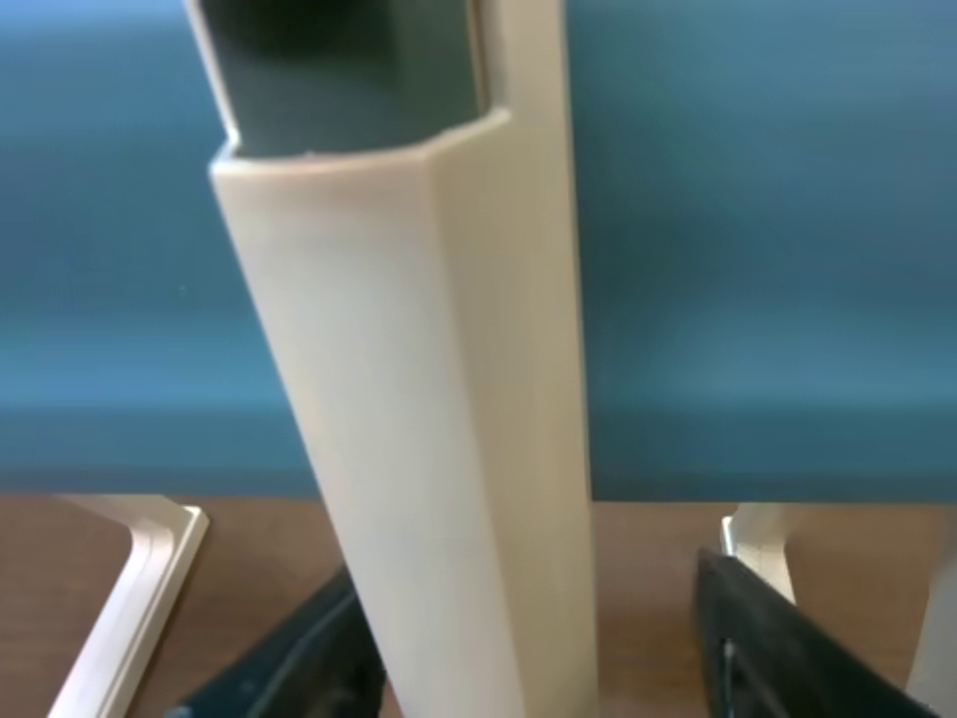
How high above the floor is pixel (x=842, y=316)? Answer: ~240 mm
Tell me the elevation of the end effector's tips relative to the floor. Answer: ~204 mm
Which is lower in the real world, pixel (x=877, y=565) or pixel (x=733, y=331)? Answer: pixel (x=877, y=565)
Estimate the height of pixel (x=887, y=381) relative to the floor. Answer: ~232 mm
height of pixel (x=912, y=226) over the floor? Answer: ~252 mm
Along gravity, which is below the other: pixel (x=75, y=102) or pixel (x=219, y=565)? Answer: pixel (x=219, y=565)
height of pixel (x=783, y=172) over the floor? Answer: ~258 mm
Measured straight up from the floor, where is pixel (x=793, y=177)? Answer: ~257 mm
